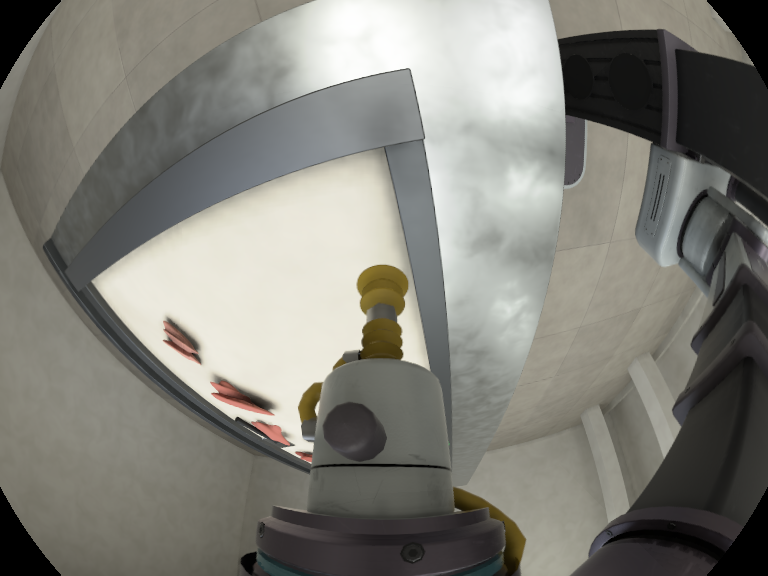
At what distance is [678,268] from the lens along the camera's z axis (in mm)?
1400

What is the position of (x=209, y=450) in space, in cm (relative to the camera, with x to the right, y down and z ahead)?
(-389.5, 362.7, 409.4)

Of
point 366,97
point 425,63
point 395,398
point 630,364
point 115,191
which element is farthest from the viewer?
point 630,364

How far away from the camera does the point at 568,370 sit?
238.2cm

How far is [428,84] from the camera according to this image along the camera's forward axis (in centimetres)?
22.9

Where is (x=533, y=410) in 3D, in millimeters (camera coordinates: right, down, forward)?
(2199, 1802, 3103)

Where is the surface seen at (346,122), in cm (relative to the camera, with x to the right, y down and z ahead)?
(-3.3, -14.7, 19.8)

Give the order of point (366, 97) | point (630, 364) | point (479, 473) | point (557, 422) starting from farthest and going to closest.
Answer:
point (479, 473), point (557, 422), point (630, 364), point (366, 97)

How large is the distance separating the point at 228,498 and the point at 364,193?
7261mm

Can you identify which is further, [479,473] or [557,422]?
[479,473]

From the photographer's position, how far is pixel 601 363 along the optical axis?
2376 mm

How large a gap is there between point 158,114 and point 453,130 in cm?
41.7

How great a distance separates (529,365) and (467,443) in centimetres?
155.6

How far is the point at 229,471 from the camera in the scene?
438.7 cm

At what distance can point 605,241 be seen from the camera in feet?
4.281

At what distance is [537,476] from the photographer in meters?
3.778

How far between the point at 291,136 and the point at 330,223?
0.123 m

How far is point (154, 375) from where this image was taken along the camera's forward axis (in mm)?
688

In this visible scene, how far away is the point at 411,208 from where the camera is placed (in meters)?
0.273

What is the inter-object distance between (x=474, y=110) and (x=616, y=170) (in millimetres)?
1541

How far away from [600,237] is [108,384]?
20.802 feet

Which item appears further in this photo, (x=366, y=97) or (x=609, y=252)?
(x=609, y=252)

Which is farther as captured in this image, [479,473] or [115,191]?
[479,473]
